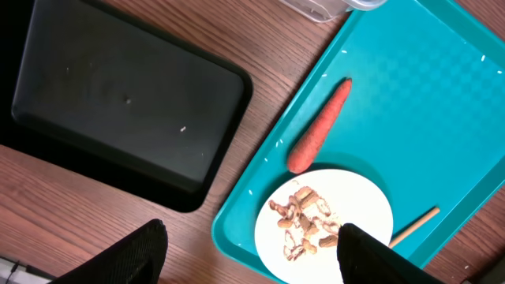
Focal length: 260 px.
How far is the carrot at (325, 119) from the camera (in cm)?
30.9
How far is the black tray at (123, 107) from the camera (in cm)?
30.8
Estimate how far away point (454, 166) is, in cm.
34.5
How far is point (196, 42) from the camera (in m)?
0.297
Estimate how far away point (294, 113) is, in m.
0.319
